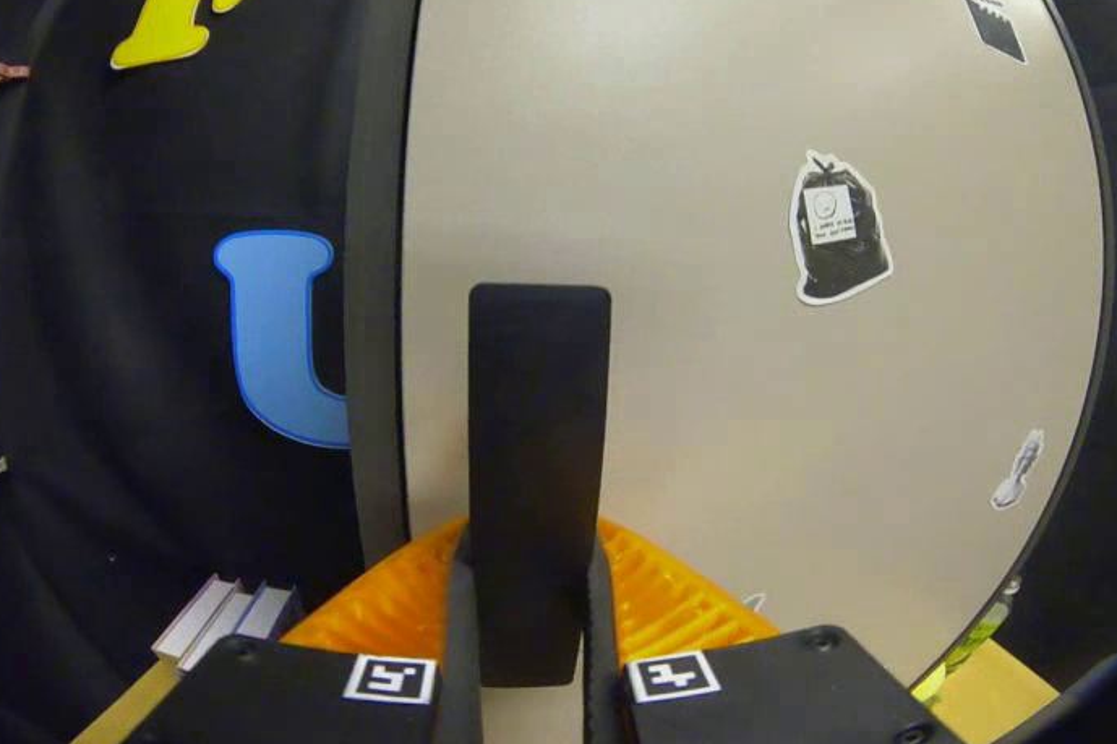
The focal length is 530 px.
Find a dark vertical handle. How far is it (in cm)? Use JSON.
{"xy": [539, 323], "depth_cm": 10.7}
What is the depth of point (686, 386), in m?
0.152
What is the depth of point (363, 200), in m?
0.136
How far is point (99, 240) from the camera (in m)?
0.566
